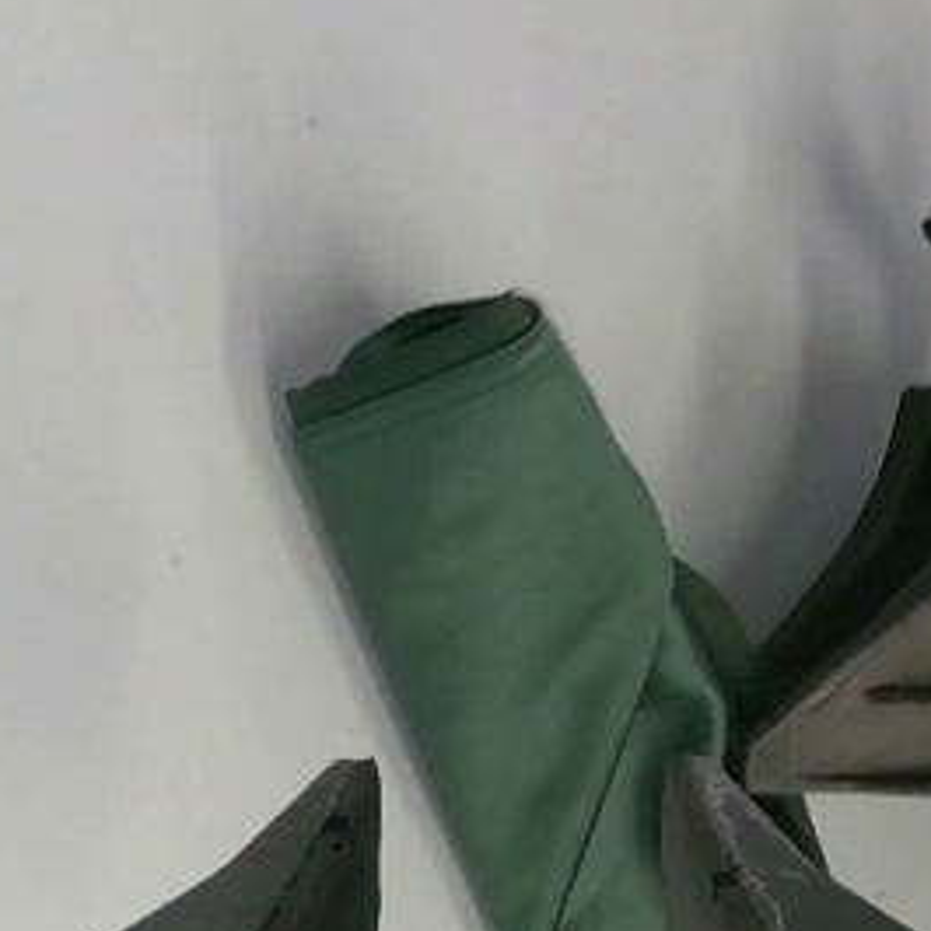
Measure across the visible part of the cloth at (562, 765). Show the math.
Actual size ~ 7.9 cm
Endpoints: (445, 815), (738, 692)
Size in pixels = sqrt((738 - 445)**2 + (815 - 692)**2) = 318 px
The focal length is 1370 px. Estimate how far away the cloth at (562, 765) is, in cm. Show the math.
Depth = focal length * actual size / size in pixels = 1370 * 7.9 / 318 = 34.0 cm
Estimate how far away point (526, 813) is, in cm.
32.9
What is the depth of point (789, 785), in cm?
33.8
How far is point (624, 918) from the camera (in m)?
0.339
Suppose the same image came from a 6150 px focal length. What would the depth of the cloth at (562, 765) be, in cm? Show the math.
Depth = focal length * actual size / size in pixels = 6150 * 7.9 / 318 = 152.8 cm
